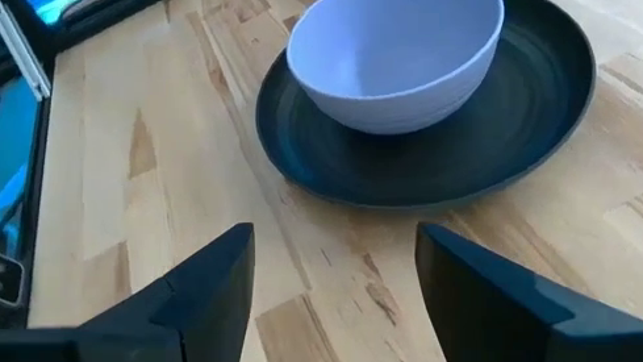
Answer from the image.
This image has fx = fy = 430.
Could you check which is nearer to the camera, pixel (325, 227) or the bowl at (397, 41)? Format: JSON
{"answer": "pixel (325, 227)"}
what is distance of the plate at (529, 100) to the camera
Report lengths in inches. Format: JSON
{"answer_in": 12.8}
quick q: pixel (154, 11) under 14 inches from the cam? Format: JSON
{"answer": false}
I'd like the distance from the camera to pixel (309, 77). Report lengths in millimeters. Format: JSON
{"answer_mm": 329}
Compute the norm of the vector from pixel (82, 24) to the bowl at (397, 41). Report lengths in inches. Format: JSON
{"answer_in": 20.8}
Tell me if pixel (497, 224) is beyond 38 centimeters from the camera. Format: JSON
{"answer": false}
